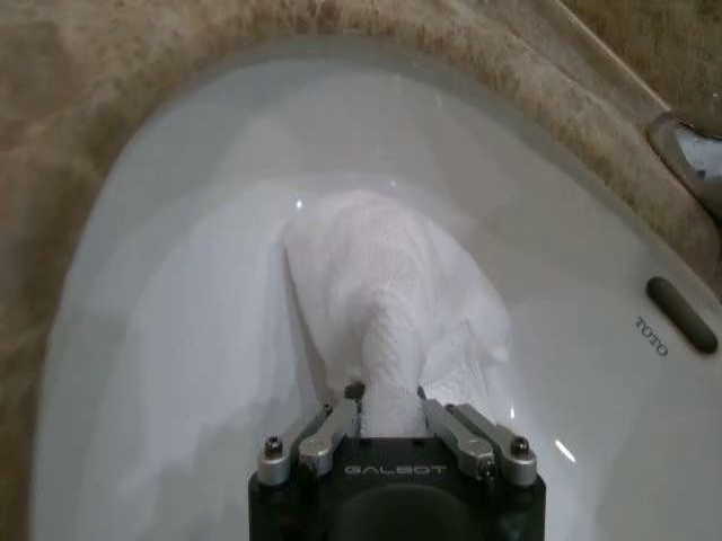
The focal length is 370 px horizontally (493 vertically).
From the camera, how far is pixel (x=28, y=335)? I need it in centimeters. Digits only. 9.4
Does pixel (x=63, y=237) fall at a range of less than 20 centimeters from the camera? Yes.
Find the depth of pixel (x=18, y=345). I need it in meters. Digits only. 0.092
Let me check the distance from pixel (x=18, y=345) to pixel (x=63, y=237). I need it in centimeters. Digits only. 2.7
